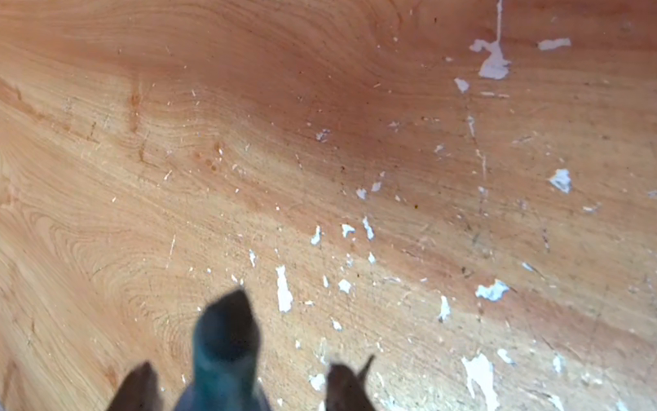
> how far away is the surface at <568, 40> from the camera in this shot
Use centimeters. Just the number.
19.5
> am i right that the surface at <21, 275> is further from camera than the surface at <138, 278>
Yes or no?
yes
> Can you tell if the surface at <483, 241> is closer to the camera than the surface at <5, 192>? Yes or no?
yes
